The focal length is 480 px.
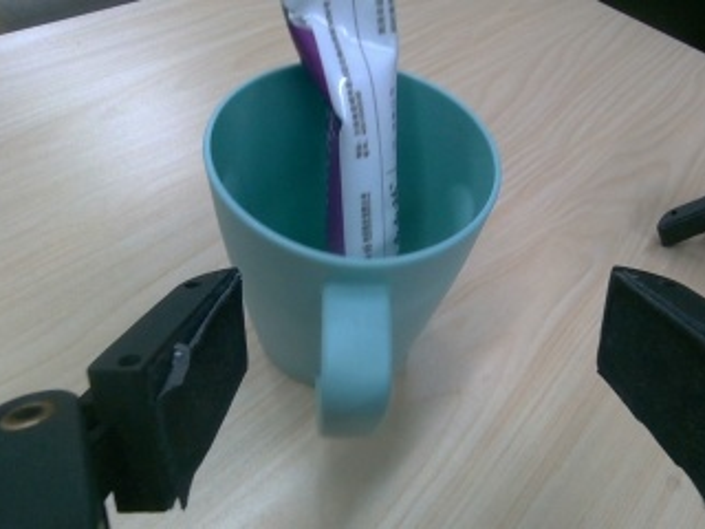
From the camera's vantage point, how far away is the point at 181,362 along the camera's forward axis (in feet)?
0.235

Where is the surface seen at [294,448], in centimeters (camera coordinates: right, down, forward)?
(-2.2, 7.1, 18.6)

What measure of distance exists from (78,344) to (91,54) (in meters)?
0.216

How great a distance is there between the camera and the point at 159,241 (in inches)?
9.37

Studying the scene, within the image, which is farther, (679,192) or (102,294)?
(679,192)

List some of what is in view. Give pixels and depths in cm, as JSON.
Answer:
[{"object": "sachet", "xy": [355, 109], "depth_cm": 14.3}, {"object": "mug", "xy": [287, 300], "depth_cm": 13.9}]

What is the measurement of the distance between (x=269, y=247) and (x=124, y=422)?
61 millimetres

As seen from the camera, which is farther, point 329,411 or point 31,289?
point 31,289

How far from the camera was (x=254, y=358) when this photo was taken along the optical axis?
0.679 ft

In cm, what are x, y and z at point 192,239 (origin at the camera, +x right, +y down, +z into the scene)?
(-7.9, -1.3, 24.1)

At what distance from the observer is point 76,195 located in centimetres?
25.0

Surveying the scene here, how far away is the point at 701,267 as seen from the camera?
264 millimetres

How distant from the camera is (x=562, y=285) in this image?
24.6cm

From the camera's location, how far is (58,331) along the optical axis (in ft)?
0.673

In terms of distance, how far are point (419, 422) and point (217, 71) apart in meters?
0.261

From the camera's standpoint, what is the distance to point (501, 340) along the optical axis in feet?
0.728

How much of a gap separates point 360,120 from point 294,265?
5.2 centimetres

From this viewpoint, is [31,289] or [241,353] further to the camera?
[31,289]
